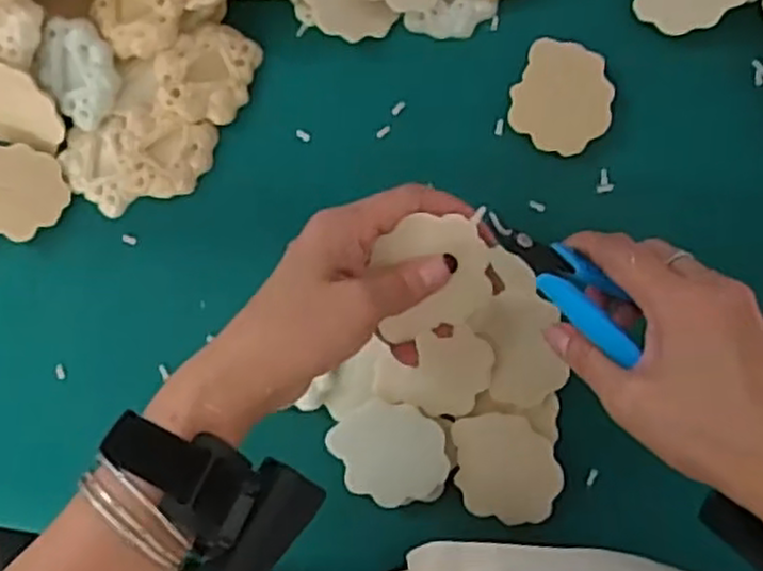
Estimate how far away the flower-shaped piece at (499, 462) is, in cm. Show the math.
Endpoints: (453, 478), (564, 478)
Real size ≈ 6.3 cm
Apparent size = 564 - 453 = 111 px
Focal length ≈ 790 px
Depth = focal length · real size / apparent size = 790 · 6.3 / 111 = 44.8 cm
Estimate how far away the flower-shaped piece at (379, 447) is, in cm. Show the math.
Endpoints: (326, 447), (446, 447)
Real size ≈ 6.9 cm
Apparent size = 446 - 326 = 120 px
Depth = focal length · real size / apparent size = 790 · 6.9 / 120 = 45.4 cm
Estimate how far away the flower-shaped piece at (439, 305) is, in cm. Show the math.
Endpoints: (413, 213), (413, 340)
Real size ≈ 5.9 cm
Apparent size = 340 - 213 = 127 px
Depth = focal length · real size / apparent size = 790 · 5.9 / 127 = 36.7 cm
